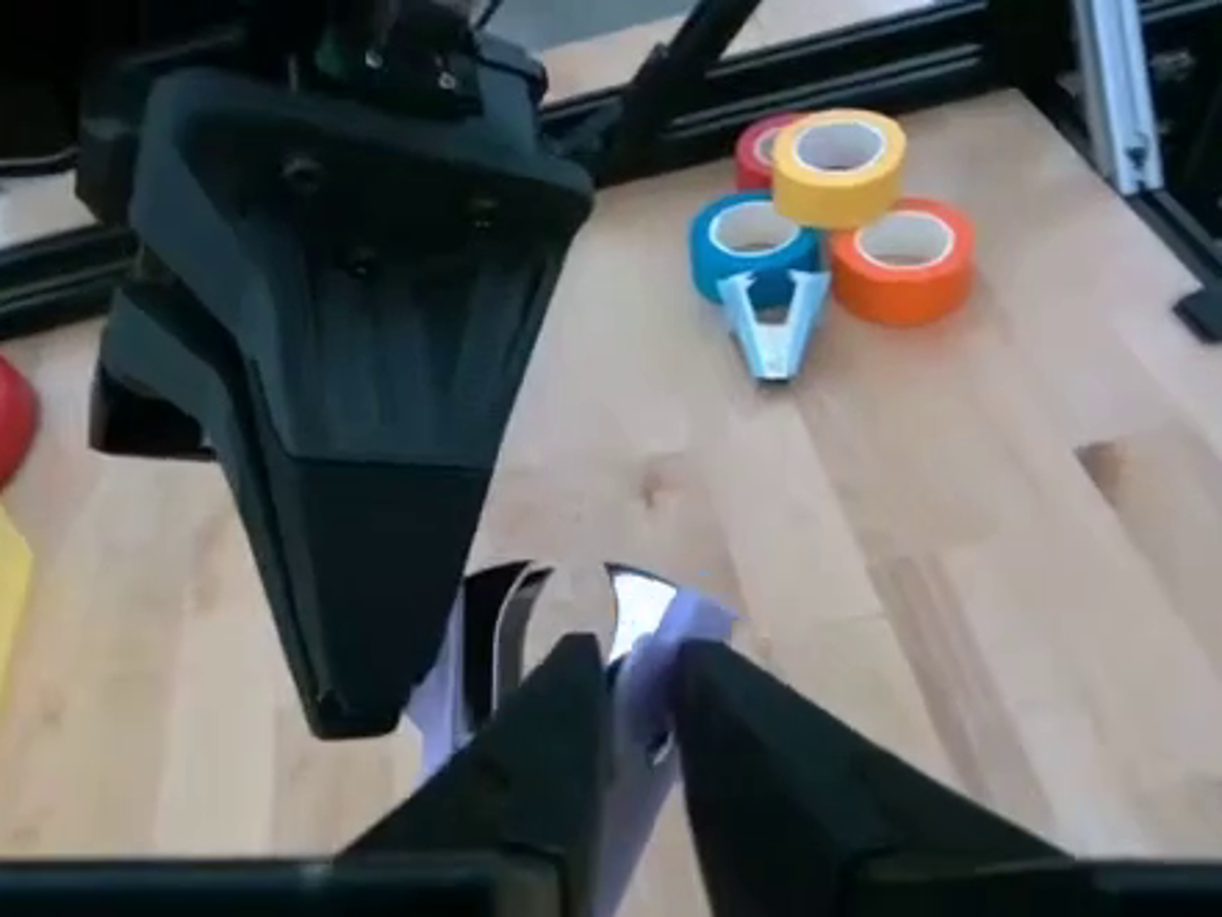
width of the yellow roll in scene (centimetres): 5.5
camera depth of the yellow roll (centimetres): 43.3
